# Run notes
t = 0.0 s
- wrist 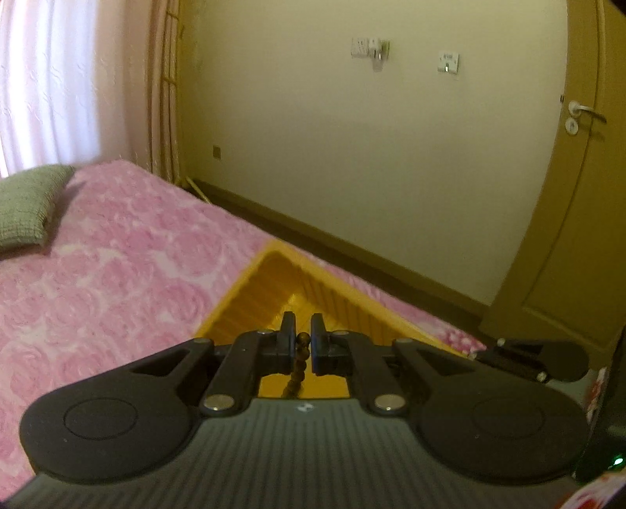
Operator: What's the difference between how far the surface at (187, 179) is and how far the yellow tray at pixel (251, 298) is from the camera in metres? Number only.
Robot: 1.72
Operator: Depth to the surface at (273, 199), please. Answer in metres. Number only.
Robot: 1.76
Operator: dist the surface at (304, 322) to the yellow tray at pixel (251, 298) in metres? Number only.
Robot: 0.07
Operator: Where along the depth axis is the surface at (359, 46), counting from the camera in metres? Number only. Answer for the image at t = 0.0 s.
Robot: 1.05
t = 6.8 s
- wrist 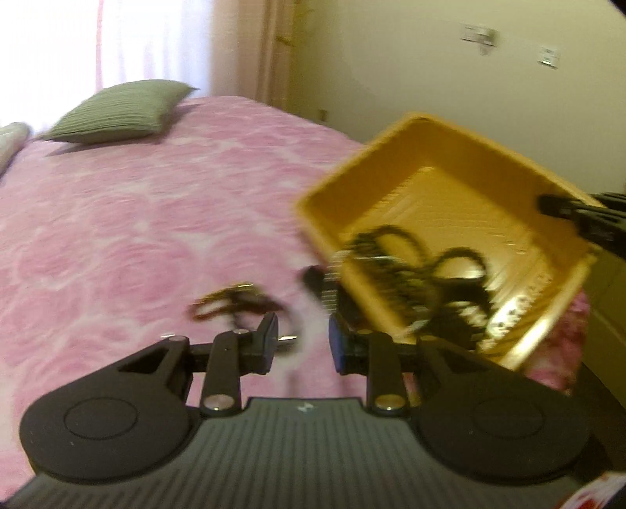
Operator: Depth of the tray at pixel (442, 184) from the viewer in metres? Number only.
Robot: 0.32
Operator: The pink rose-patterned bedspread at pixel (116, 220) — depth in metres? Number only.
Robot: 0.35
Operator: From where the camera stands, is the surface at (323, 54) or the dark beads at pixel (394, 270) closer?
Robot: dark beads at pixel (394, 270)
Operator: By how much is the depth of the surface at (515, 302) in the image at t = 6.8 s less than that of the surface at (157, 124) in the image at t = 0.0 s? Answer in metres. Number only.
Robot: 1.39
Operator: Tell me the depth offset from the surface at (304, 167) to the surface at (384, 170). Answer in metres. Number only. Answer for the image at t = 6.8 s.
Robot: -0.17
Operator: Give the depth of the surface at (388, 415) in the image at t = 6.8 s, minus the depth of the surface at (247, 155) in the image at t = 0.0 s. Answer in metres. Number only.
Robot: -1.68
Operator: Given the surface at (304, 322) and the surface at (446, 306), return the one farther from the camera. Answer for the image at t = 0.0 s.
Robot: surface at (446, 306)
